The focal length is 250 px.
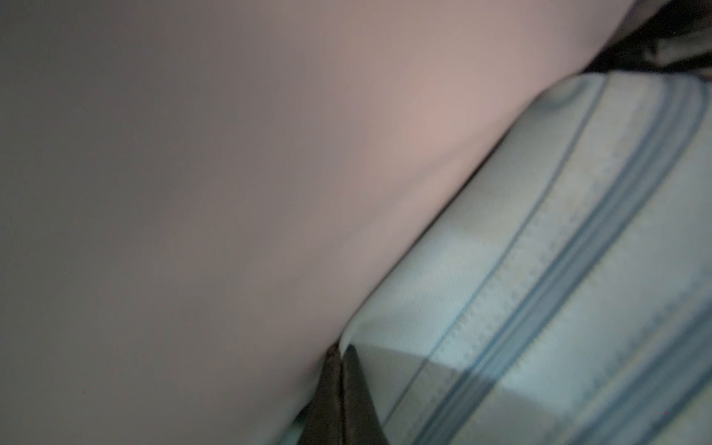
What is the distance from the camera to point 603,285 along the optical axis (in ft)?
0.200

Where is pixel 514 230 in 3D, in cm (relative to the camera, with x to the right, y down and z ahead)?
(5.0, 0.3, 7.0)

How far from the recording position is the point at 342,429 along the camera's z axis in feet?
0.200

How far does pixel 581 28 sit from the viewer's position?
0.220 feet

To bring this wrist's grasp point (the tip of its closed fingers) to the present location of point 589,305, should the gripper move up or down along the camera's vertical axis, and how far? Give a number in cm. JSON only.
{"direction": "up", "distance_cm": 3.0}

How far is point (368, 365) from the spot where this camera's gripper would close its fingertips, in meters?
0.013

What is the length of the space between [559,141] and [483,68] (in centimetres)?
2.9

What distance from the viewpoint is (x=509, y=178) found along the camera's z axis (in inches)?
2.85

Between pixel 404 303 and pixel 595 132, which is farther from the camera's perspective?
pixel 404 303

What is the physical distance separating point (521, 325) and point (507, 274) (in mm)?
13

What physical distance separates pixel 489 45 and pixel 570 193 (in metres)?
0.041

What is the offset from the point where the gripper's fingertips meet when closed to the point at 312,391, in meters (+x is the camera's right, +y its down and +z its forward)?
(-0.010, 0.021, 0.016)

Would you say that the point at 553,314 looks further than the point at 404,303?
No

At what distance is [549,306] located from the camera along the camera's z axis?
66 mm

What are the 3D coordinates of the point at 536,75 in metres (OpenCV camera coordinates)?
(0.054, -0.036, 0.068)

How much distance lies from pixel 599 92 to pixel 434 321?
77 mm

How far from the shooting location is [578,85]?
68 millimetres

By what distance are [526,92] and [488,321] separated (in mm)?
63

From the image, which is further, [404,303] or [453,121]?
[404,303]

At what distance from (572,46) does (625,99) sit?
0.019m

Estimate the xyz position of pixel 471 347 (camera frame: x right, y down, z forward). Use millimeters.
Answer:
(42, 39, 79)

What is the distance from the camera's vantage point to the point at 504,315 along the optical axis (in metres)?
0.072

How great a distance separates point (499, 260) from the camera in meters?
0.073

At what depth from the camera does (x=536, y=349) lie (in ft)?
0.226
